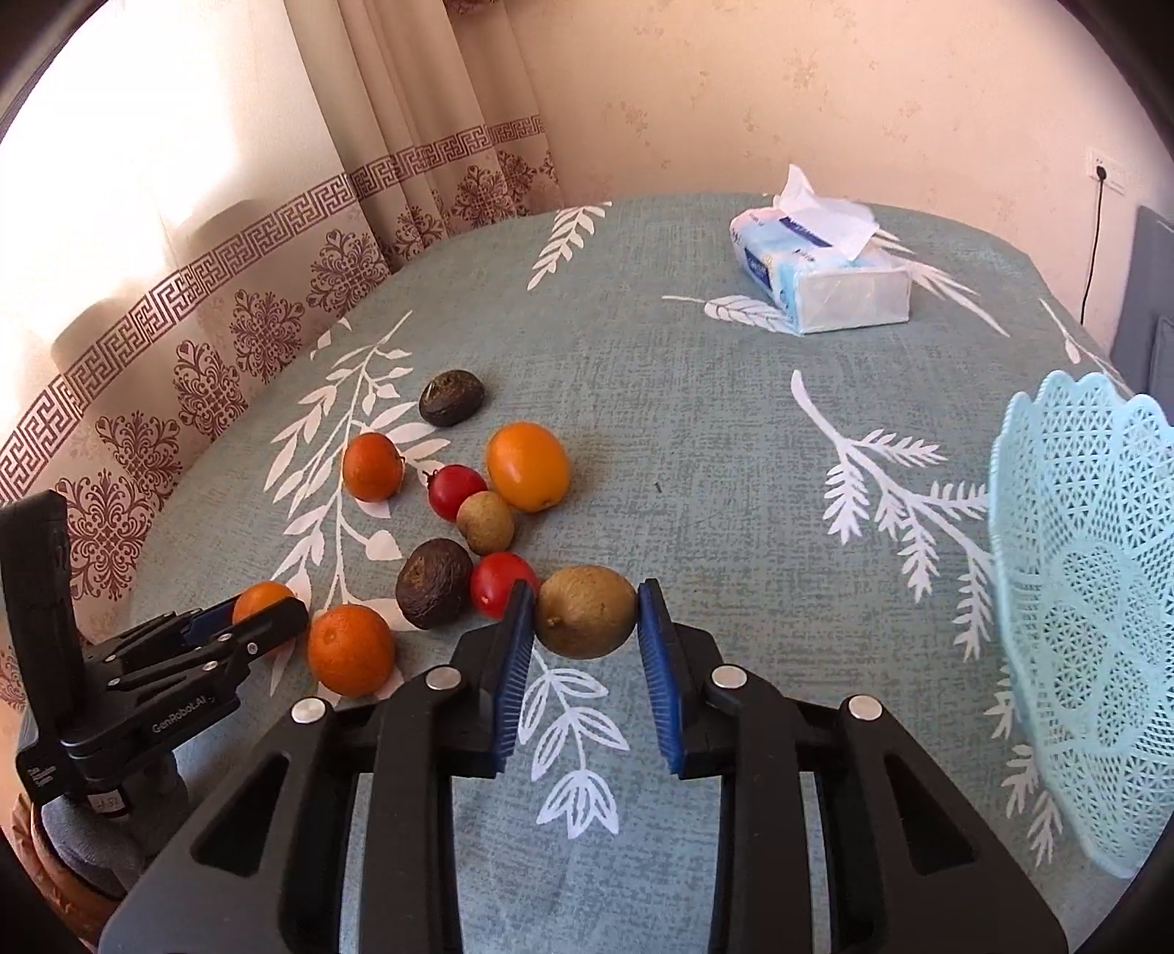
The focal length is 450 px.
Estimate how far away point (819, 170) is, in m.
0.730
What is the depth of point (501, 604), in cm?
16.3
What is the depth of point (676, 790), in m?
0.117
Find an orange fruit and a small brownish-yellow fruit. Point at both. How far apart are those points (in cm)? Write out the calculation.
Orange fruit: pixel (527, 465), depth: about 19.3 cm
Small brownish-yellow fruit: pixel (585, 614), depth: about 11.2 cm
Offset in the image plane: about 4.7 cm
Depth offset = 19.3 - 11.2 = 8.1 cm
Total distance = sqrt(offset in the image plane^2 + depth offset^2) = sqrt(4.7^2 + 8.1^2) = 9.4 cm
